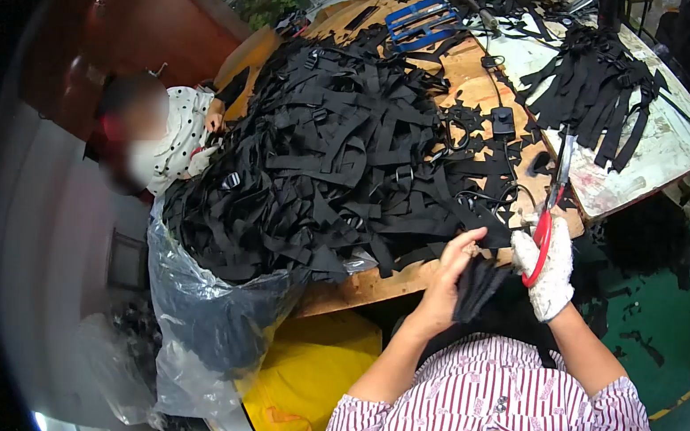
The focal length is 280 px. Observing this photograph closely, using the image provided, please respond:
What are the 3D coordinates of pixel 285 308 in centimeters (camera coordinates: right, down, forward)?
(-14.0, 20.5, 58.2)

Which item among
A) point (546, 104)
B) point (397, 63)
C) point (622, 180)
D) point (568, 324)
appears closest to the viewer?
point (568, 324)

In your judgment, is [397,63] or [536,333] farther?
[397,63]

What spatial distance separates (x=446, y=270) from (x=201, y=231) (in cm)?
47.9

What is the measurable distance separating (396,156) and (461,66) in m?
0.334

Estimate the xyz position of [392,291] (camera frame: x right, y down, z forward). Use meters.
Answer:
(0.092, 0.152, 0.528)

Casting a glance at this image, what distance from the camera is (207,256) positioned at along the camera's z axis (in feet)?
1.684

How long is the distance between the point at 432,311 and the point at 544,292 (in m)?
0.147

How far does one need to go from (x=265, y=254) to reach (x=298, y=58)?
0.524m

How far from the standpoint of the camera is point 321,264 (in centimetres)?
48.8

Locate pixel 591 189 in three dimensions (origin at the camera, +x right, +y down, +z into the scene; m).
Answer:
(0.438, -0.049, 0.344)

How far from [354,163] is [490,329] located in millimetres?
408

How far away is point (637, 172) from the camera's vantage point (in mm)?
282

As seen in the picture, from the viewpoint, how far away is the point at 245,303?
49.5 centimetres

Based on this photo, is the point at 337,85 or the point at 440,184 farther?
the point at 337,85

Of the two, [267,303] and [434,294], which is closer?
[434,294]

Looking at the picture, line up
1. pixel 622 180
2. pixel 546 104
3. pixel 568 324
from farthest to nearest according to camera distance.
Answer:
pixel 546 104 > pixel 622 180 > pixel 568 324

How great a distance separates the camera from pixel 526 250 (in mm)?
282

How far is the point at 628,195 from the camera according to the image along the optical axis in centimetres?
28.9

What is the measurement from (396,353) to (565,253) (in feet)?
0.867

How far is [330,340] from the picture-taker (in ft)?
3.169

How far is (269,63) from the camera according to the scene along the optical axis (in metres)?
1.152

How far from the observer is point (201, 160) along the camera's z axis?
969mm
